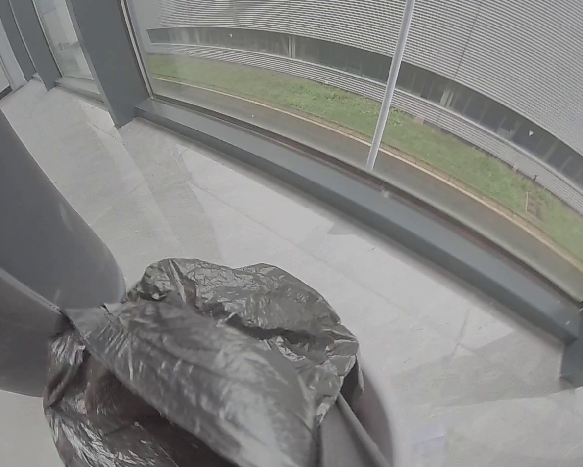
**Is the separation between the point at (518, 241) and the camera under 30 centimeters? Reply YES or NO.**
NO

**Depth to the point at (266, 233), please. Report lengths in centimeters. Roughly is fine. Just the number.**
50

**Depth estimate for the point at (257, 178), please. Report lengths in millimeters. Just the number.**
581

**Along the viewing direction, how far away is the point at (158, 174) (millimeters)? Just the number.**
606

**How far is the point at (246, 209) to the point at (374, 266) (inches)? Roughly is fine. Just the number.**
11

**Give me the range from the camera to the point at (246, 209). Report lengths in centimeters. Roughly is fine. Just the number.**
53

